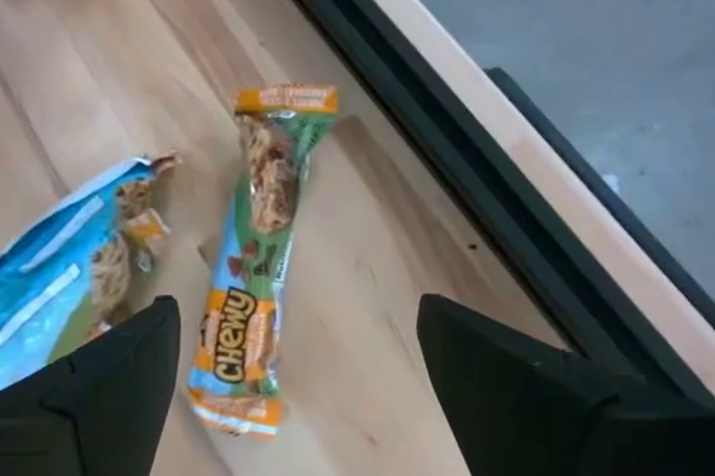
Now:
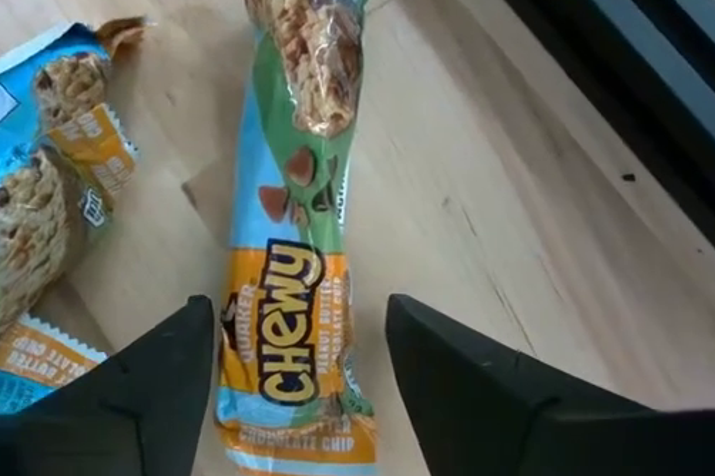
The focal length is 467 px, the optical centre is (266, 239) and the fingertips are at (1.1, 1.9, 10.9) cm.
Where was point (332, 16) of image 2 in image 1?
[280, 166]
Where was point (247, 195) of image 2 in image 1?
[221, 260]
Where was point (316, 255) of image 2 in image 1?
[252, 299]
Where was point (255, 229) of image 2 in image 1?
[223, 280]
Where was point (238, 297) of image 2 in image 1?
[209, 316]
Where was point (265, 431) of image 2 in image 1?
[216, 397]
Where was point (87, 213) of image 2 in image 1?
[140, 264]
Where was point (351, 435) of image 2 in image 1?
[264, 408]
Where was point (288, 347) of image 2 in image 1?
[231, 348]
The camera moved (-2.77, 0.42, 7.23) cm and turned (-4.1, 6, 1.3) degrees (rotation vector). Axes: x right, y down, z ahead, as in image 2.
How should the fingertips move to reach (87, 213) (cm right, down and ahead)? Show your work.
In image 1: (140, 264)
Lens distortion: small
Corrected for the turn = (140, 264) rotated by (4.1, -6, -1.3) degrees = (86, 234)
Shift in y = 234 − 213 = 21 px
Pixels from centre = 234 − 239 = -5 px
Depth = (focal length × move down − pixels from centre × move ahead) ÷ shift = (467 × 0.42 − (-5) × 7.23) ÷ 21 = (196.14 − (-36.15)) ÷ 21 = 232.29 ÷ 21 = 11.1 cm
Right of the camera = (x − centre x) × depth ÷ focal length = (87 − 266) × 11.1 ÷ 467 = -4.3 cm
Down from the camera = (y − centre y) × depth ÷ focal length = (213 − 239) × 11.1 ÷ 467 = -0.6 cm
From the fingertips = (right, down, depth) − fingertips = (-4.3, -0.6, 11.1) − (1.1, 1.9, 10.9) = (-5.4, -2.5, 0.2) cm
Between the fingers? no
